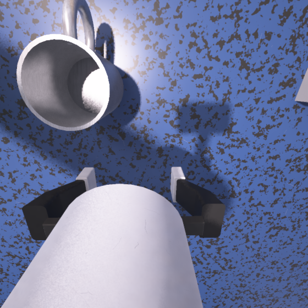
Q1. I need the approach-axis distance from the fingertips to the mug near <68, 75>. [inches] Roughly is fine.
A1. around 4 inches

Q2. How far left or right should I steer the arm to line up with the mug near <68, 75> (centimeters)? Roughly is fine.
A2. 8 centimeters left

